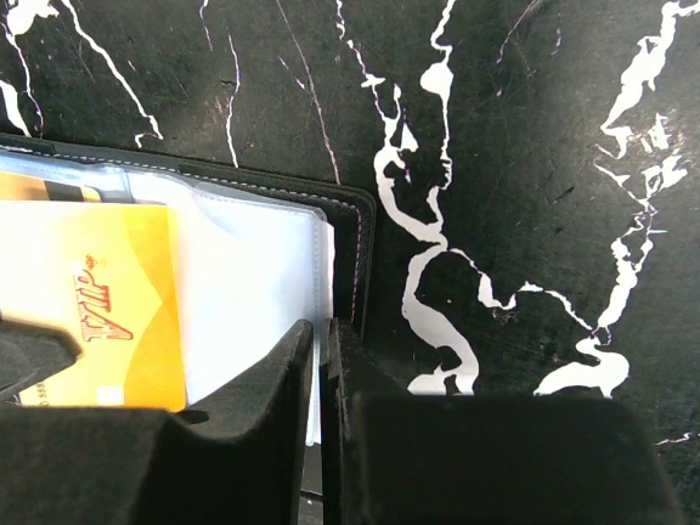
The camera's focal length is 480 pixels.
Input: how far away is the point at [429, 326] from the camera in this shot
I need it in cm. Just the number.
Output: 14.3
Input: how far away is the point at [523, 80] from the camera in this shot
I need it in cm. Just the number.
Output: 10.3
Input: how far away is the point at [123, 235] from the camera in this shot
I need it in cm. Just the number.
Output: 14.5
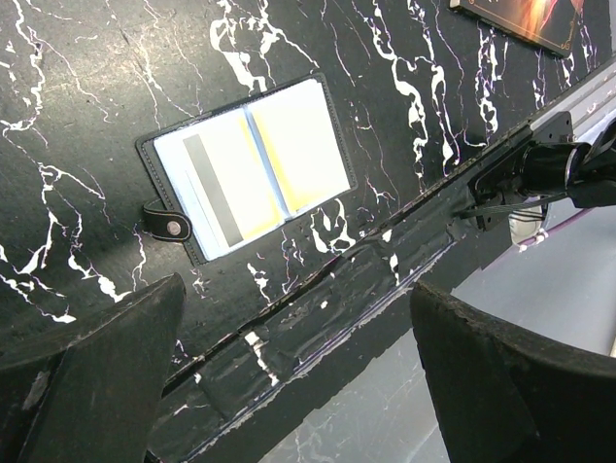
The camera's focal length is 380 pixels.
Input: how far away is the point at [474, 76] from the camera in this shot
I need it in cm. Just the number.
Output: 40.9
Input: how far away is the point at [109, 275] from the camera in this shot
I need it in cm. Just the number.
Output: 26.0
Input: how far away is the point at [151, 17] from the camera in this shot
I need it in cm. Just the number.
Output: 24.6
